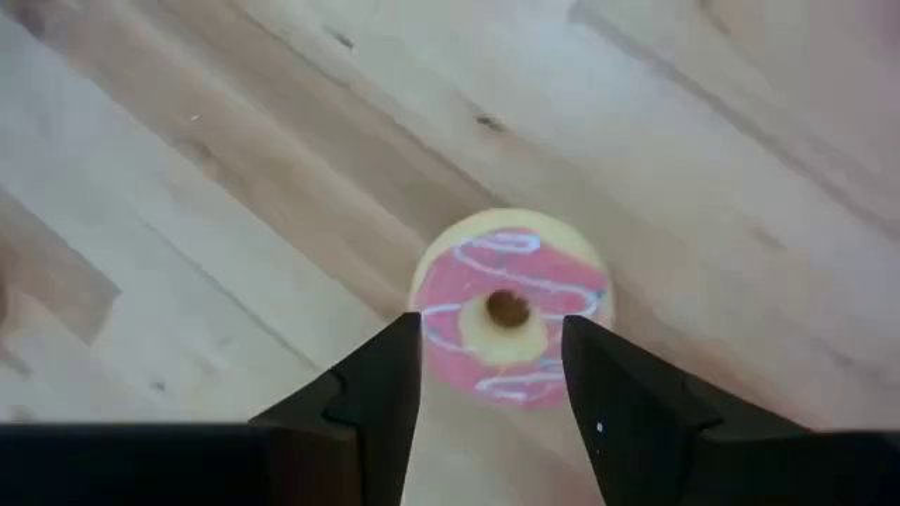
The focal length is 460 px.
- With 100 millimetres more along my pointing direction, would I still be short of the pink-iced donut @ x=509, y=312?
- No
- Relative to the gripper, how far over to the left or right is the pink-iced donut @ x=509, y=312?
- 13 millimetres right
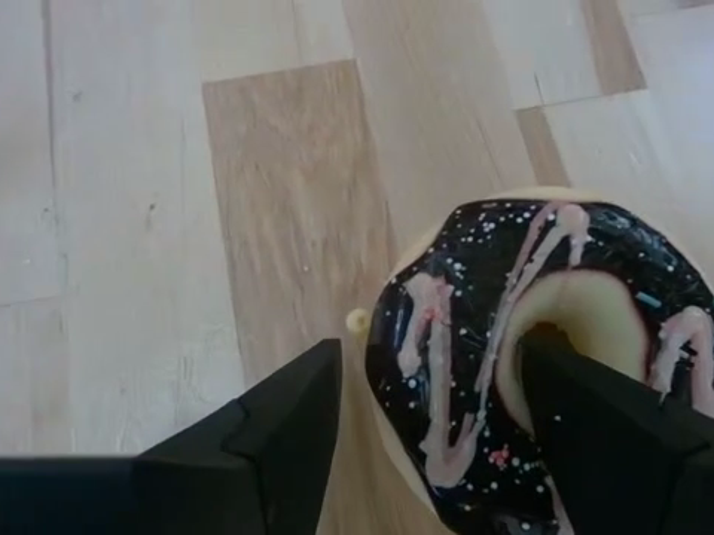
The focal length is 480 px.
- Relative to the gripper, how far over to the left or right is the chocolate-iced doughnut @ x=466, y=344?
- 4 millimetres right
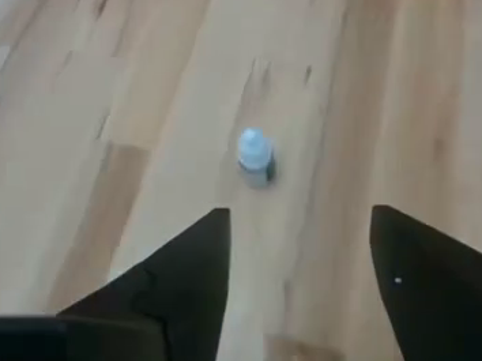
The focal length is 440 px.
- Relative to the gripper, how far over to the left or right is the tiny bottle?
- 16 millimetres left
